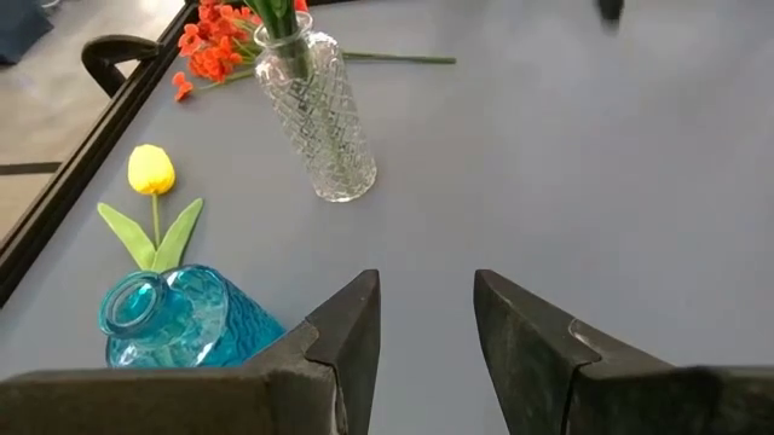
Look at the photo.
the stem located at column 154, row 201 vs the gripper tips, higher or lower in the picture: higher
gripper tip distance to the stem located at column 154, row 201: 320 mm
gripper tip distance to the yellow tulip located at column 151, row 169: 324 mm
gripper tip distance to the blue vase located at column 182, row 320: 125 mm
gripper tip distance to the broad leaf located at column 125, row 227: 311 mm
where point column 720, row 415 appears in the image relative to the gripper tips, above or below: below
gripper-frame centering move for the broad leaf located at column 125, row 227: left: 230 mm, down: 59 mm
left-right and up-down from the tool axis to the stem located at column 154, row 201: left: 219 mm, down: 45 mm
